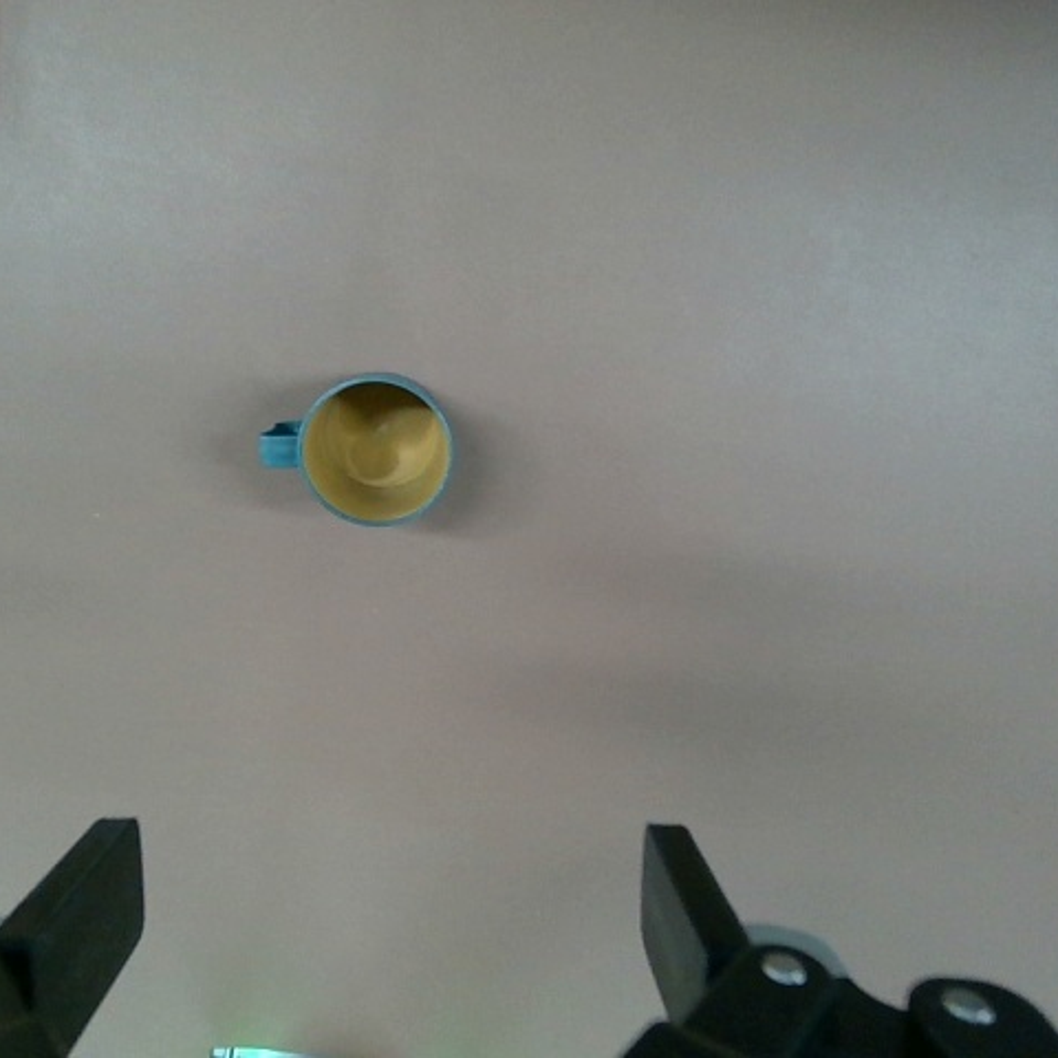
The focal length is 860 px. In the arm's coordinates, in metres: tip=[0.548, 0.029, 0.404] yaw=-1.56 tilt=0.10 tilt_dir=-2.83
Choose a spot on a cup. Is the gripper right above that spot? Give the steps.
Cup: at (371, 446)
Going straight down, the gripper lands at: (414, 516)
Error right in the image ≈ -0.028 m
Error up in the image ≈ 0.032 m
Image right, in the arm's axes = (cos(yaw), sin(yaw)) = (cos(-1.56), sin(-1.56)) = (0.011, -1.000)
Image up, in the arm's axes = (-sin(yaw), cos(yaw)) = (1.000, 0.011)
Move = error right × image right + error up × image up = -0.028 × (0.011, -1.000) + 0.032 × (1.000, 0.011) = (0.032, 0.028) m
Target = tip + move = (0.548, 0.029) + (0.032, 0.028) = (0.580, 0.057) m
Distance to move = √(0.032² + 0.028²) = 0.043 m
Lined up (within 0.02 m)? 0.043 ≥ 0.02, so no
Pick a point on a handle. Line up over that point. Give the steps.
Handle: at (283, 439)
Going straight down, the gripper lands at: (414, 516)
Error right in the image ≈ -0.073 m
Error up in the image ≈ 0.045 m
Image right, in the arm's axes = (cos(yaw), sin(yaw)) = (cos(-1.56), sin(-1.56)) = (0.011, -1.000)
Image up, in the arm's axes = (-sin(yaw), cos(yaw)) = (1.000, 0.011)
Move = error right × image right + error up × image up = -0.073 × (0.011, -1.000) + 0.045 × (1.000, 0.011) = (0.044, 0.073) m
Target = tip + move = (0.548, 0.029) + (0.044, 0.073) = (0.592, 0.102) m
Distance to move = √(0.044² + 0.073²) = 0.085 m
Already lined up (within 0.02 m)? 0.085 ≥ 0.02, so no
